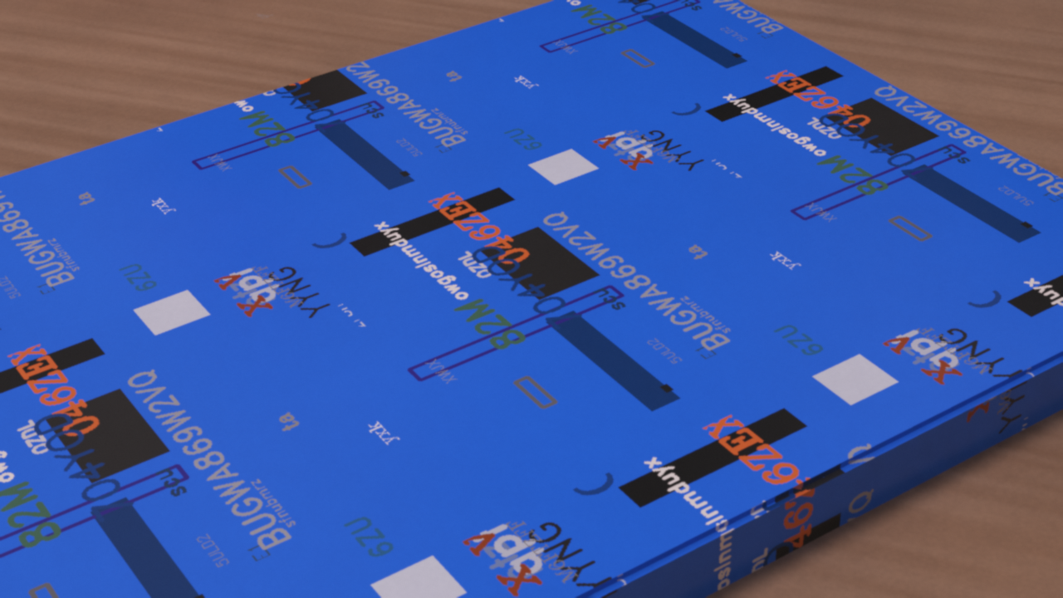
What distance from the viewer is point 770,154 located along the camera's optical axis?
30.9 cm

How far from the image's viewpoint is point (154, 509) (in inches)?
9.35

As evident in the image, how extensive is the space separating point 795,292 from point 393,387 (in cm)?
6.5

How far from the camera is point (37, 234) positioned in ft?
0.963

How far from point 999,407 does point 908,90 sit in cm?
10.8

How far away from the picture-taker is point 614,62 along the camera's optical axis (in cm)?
33.8

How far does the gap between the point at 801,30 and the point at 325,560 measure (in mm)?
188

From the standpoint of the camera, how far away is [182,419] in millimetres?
253

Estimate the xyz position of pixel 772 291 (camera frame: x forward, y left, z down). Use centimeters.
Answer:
(27.6, -3.7, -0.1)

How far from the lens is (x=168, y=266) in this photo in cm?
28.5

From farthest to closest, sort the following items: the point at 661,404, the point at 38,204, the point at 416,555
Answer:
the point at 38,204, the point at 661,404, the point at 416,555

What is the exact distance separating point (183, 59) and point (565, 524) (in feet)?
0.568

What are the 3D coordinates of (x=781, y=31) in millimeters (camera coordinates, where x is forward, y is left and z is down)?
(348, -49, -52)

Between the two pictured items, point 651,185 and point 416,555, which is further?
point 651,185

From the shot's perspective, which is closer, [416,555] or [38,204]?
[416,555]

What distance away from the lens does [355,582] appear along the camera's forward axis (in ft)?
0.739

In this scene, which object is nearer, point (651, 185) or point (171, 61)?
point (651, 185)

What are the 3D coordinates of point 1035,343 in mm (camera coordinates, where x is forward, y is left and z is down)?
(263, -74, 7)

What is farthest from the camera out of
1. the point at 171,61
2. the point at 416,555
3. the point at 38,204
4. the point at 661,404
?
the point at 171,61

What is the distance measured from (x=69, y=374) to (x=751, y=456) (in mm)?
101

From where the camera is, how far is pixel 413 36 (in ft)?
1.224

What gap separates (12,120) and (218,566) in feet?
0.495

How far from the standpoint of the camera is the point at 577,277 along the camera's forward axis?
28.0 centimetres
